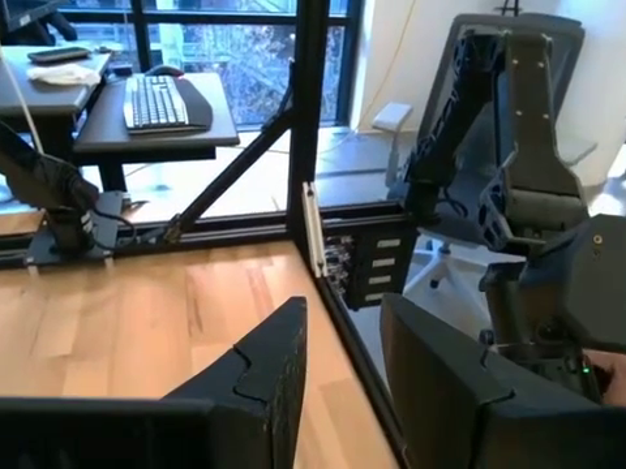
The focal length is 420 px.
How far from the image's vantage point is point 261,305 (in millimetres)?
601

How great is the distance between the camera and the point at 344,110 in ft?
11.288

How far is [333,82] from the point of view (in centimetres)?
333.7

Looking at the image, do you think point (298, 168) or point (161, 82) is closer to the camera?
point (298, 168)

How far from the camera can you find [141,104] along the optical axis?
1031mm

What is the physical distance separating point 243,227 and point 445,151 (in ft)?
1.188

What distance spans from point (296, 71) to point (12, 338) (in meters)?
0.504

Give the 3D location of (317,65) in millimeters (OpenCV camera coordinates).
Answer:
(5, -227, 570)

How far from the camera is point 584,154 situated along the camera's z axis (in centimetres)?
138.3

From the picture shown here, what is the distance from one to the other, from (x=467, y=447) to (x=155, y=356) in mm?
507

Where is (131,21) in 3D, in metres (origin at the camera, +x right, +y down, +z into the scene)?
(-1.222, -1.429, 2.766)

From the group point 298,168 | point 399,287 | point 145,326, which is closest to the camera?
point 145,326

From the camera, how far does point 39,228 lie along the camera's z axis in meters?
0.662

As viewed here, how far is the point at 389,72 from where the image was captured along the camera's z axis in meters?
3.089

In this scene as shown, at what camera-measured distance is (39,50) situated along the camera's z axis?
113.3cm

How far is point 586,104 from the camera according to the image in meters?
2.790

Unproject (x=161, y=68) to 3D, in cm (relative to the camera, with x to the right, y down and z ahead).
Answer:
(-47.5, -51.8, 129.3)

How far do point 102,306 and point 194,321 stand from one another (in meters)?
0.133

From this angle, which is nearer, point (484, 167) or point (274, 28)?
point (484, 167)

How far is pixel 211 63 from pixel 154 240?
271.4cm

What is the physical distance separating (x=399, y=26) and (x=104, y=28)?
6.530ft

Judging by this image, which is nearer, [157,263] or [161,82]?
[157,263]

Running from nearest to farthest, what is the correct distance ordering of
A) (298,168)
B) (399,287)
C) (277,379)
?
(277,379) → (298,168) → (399,287)
